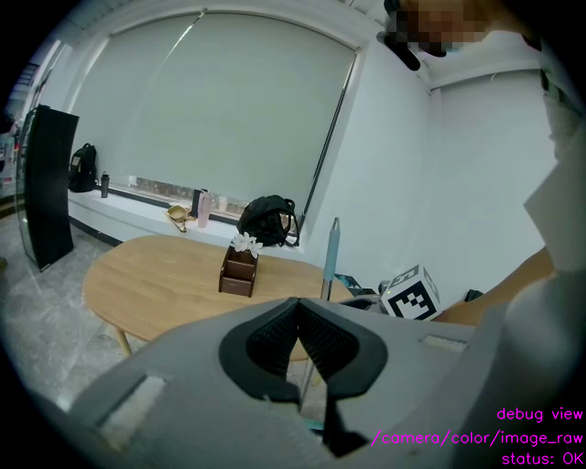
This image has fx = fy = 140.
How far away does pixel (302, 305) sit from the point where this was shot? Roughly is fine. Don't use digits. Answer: ninety-five millimetres
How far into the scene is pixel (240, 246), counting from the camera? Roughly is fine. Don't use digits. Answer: four hundred thirty-three millimetres
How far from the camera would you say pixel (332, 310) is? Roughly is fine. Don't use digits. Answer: eighty-four millimetres
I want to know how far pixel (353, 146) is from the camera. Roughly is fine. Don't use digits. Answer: eight hundred seventy-three millimetres
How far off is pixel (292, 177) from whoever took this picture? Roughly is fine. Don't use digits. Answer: one thousand seventy-nine millimetres
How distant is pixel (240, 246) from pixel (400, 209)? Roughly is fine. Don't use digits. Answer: one thousand three hundred eighty millimetres
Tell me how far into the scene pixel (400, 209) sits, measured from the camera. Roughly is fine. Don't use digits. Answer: one thousand one hundred thirteen millimetres
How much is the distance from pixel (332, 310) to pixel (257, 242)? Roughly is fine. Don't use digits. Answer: eight hundred sixty-one millimetres
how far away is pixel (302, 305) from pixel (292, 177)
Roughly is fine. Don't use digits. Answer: one thousand one hundred six millimetres
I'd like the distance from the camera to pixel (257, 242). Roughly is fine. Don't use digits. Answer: nine hundred millimetres
